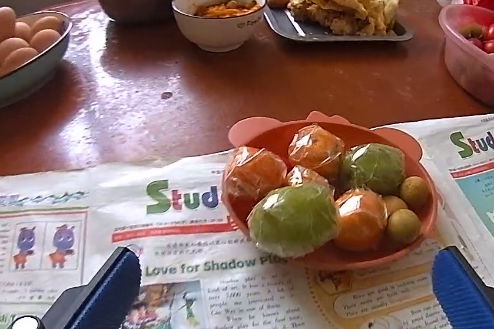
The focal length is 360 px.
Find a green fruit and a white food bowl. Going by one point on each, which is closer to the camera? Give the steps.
Green fruit: at (292, 220), depth ~ 19.2 cm
White food bowl: at (214, 34), depth ~ 39.2 cm
Compare the depths: 19.2 < 39.2
Closer to the camera: green fruit
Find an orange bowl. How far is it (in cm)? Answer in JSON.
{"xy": [256, 132], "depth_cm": 28.9}
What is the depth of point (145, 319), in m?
0.198
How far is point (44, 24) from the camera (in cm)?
37.3
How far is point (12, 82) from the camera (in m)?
0.302
